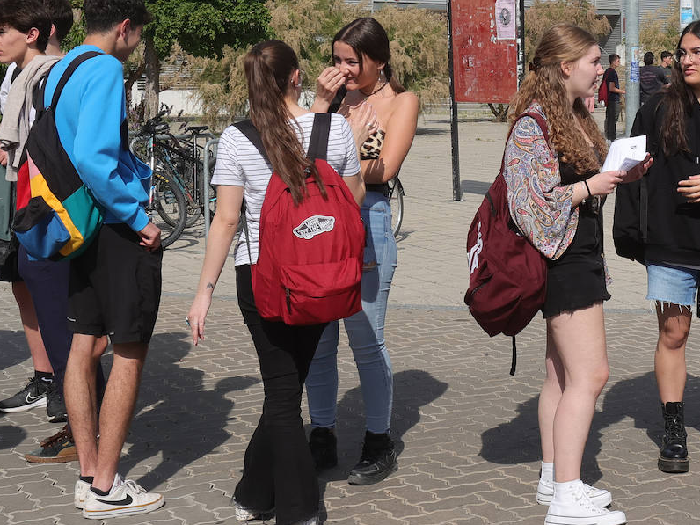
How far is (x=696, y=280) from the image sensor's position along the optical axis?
492 cm

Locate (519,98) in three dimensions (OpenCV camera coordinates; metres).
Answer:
(0.62, -0.60, 4.32)

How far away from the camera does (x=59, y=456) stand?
537 centimetres

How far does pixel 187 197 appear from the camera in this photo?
1232cm

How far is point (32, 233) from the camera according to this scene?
454cm

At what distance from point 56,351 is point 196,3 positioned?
20510 mm

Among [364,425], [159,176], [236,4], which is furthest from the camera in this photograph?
[236,4]

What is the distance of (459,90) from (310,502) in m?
12.1

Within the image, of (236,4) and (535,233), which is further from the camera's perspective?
(236,4)

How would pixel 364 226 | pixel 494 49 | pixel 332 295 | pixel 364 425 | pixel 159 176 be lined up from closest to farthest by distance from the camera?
pixel 332 295, pixel 364 226, pixel 364 425, pixel 159 176, pixel 494 49

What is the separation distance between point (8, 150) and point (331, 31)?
91.7 feet

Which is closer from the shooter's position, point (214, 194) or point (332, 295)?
point (332, 295)

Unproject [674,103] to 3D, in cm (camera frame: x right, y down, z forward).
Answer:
(136, -67, 488)

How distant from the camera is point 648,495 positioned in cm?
468

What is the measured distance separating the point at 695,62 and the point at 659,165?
0.45 metres

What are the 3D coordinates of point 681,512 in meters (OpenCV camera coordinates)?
(1.26, 0.95, 4.48)

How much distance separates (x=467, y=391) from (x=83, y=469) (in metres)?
2.34

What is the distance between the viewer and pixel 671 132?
485 centimetres

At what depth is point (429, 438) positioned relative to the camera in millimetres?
5570

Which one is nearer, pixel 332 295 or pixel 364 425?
pixel 332 295

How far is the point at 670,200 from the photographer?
4871 mm

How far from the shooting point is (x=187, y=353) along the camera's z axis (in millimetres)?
7480

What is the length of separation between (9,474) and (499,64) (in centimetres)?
1099
